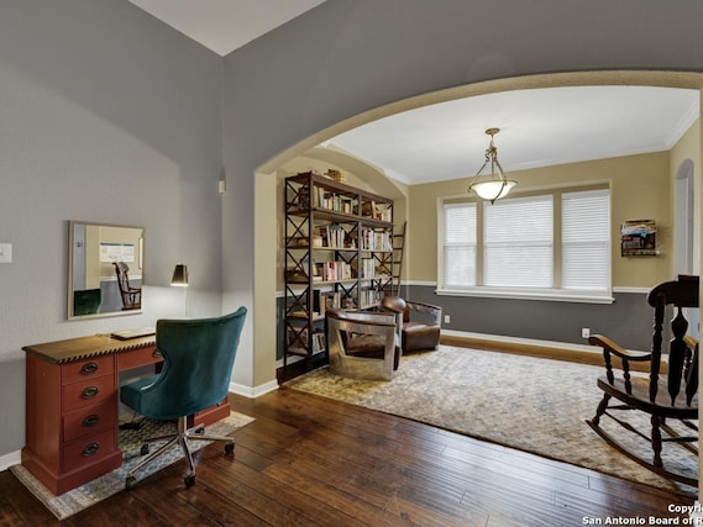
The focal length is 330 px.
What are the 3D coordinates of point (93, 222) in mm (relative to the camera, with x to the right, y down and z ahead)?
(-1803, -285, 2335)

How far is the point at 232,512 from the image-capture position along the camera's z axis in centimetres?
164

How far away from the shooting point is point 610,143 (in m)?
4.12

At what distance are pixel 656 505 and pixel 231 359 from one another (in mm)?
2414

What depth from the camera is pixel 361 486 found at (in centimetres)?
182

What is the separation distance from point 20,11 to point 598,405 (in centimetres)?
487

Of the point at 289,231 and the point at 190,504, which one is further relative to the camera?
the point at 289,231

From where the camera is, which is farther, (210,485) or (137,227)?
(137,227)

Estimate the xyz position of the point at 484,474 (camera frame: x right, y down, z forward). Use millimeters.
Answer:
(777, 1230, 1928)

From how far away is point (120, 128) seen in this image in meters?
2.50

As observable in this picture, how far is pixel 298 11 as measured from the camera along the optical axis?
271 centimetres

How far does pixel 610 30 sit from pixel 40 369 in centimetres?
355

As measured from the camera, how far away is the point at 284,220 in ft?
13.0

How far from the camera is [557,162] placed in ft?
15.8

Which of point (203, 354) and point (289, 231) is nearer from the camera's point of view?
point (203, 354)

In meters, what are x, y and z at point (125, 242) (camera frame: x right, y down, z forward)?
(-1.70, -0.16, 2.51)

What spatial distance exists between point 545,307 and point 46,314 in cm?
556

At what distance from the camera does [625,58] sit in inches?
61.7

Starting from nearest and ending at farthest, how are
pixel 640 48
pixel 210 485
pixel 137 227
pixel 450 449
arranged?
pixel 640 48
pixel 210 485
pixel 450 449
pixel 137 227

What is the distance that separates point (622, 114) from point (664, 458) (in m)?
3.10

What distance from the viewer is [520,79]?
183cm

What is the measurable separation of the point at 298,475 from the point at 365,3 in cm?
315

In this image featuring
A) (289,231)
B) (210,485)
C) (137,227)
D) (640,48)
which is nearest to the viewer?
(640,48)
